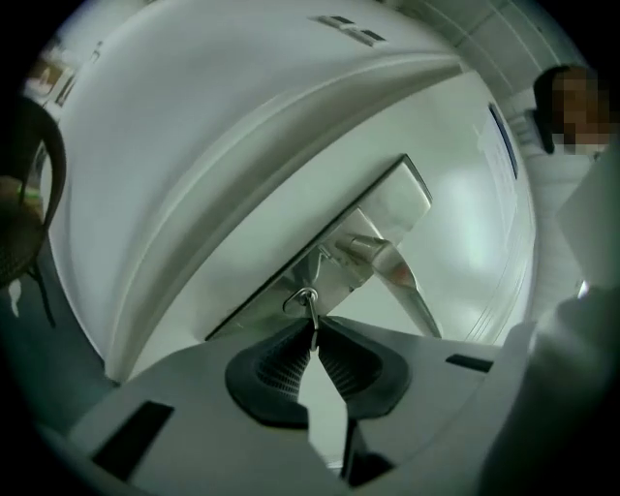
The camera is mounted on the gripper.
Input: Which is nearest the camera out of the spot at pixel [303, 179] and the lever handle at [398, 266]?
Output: I'd say the lever handle at [398, 266].
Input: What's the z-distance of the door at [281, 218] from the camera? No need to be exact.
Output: The door at [281, 218] sits about 13 centimeters away.
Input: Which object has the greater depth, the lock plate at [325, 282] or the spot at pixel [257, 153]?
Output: That would be the spot at pixel [257, 153].
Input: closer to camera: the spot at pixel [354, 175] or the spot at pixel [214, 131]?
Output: The spot at pixel [354, 175] is the nearer one.
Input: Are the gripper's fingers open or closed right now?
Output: Closed at the tips, around a key.
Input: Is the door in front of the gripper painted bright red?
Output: No, the door is white.
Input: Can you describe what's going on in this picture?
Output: A gripper with black ribbed fingers is up against a white door, at a small metal key in the lock of a shiny metal plate with a lever handle. The wide, curved view also takes in a dark chair on the left, and a person with a blurred face on the right near a tiled wall.
